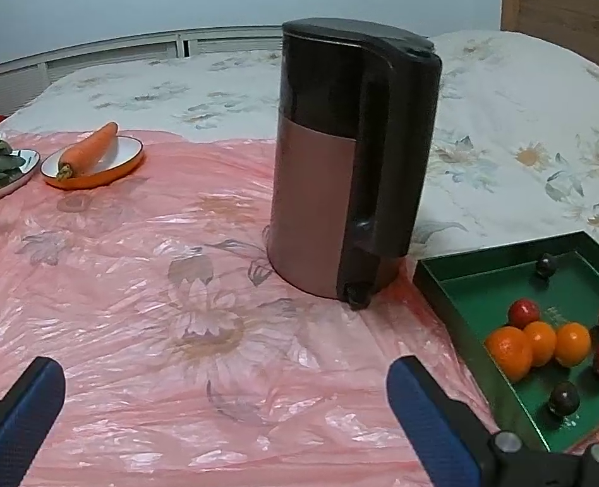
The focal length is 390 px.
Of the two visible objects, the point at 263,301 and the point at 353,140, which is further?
the point at 263,301

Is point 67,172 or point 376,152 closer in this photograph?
point 376,152

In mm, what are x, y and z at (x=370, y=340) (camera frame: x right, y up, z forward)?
(60, -79, 310)

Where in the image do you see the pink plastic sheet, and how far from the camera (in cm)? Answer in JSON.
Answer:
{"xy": [174, 328], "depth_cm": 29.6}

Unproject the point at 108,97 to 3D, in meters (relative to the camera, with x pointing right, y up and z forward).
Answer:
(-0.491, 0.394, 0.889)

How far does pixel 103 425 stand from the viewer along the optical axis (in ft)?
0.700

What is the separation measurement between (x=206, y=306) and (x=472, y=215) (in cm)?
36.0

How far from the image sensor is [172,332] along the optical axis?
0.293 m

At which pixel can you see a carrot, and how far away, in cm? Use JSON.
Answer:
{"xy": [89, 151], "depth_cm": 51.6}

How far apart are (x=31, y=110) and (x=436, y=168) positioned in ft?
3.560

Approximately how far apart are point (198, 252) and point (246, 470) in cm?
23.5

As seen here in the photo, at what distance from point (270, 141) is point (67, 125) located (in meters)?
0.480

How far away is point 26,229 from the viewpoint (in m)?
0.396

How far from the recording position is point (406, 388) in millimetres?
99

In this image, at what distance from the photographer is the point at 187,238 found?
0.406 m

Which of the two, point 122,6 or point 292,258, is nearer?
point 292,258

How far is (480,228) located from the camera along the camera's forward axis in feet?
1.503

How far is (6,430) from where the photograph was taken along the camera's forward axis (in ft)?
0.190

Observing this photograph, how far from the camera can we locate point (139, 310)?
1.013 ft

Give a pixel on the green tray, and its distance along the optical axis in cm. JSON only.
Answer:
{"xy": [459, 272], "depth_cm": 38.4}
